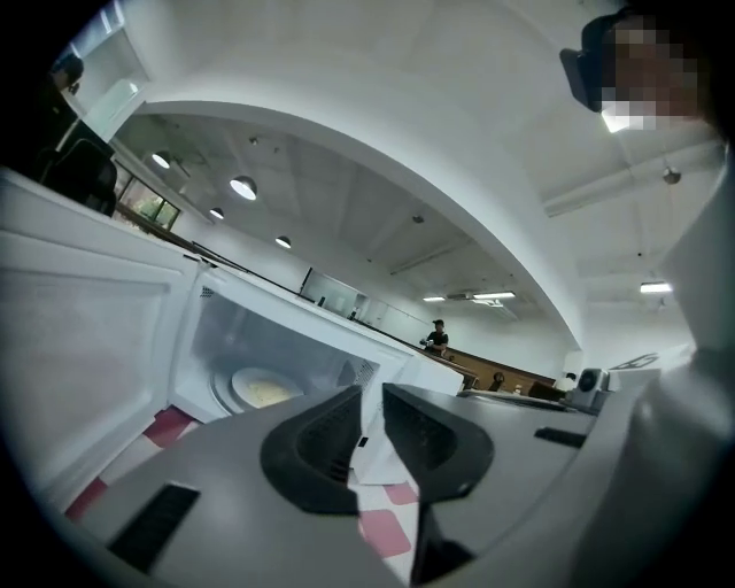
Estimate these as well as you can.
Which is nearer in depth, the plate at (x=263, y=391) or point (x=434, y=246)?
plate at (x=263, y=391)

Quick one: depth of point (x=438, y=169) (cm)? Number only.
116

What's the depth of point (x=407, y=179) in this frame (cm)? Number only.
118

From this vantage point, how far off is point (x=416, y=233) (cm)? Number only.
373

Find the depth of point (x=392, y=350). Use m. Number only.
0.25

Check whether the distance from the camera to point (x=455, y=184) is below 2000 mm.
yes

